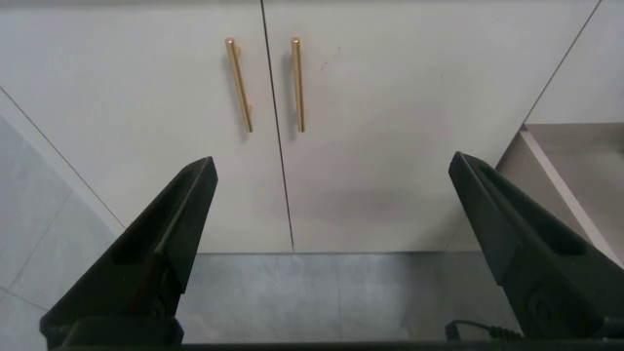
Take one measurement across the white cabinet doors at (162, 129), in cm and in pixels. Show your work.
Real size ≈ 38.4 cm
Opposite edges: (43, 135), (274, 125)
Size in the image = √((274 - 43)² + (135 - 125)²) = 231 px
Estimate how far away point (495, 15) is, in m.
0.373
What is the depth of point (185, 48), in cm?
40.2
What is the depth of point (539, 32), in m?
0.392
